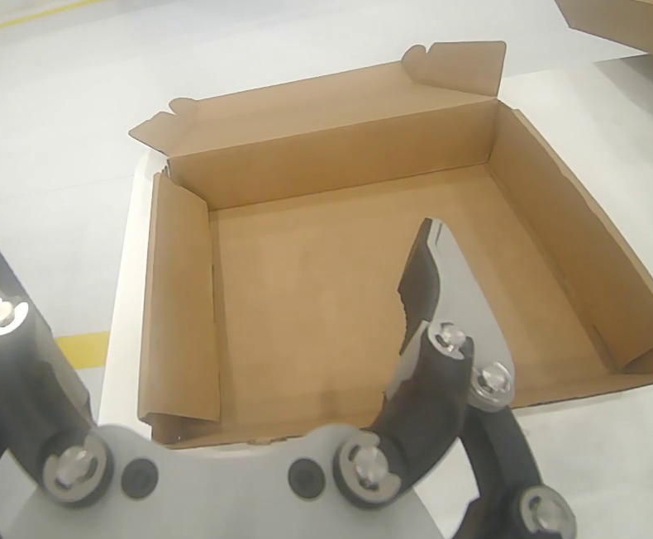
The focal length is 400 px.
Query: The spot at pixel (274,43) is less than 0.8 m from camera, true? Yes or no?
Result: no
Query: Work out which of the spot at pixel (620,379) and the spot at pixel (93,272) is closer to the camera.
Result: the spot at pixel (620,379)
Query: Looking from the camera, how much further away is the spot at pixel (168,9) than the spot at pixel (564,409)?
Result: 1.67 m
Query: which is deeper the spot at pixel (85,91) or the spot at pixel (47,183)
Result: the spot at pixel (85,91)
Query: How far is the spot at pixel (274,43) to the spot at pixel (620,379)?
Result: 1.88 m
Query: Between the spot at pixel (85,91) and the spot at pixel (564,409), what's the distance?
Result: 2.11 m
